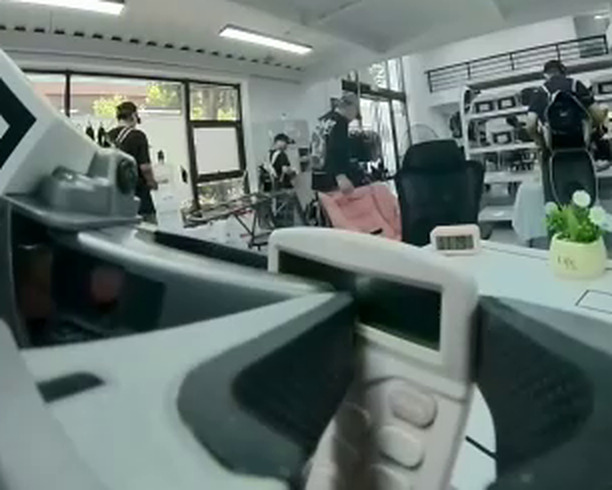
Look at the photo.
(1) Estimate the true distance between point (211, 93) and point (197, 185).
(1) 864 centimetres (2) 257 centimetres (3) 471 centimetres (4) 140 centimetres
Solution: 4
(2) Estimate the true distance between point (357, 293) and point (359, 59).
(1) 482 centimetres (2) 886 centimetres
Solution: 1
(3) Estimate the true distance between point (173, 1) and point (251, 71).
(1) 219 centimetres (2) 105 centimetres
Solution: 1
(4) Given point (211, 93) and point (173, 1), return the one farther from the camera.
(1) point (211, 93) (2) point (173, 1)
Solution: 1
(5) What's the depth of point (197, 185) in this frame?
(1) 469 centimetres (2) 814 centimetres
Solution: 1
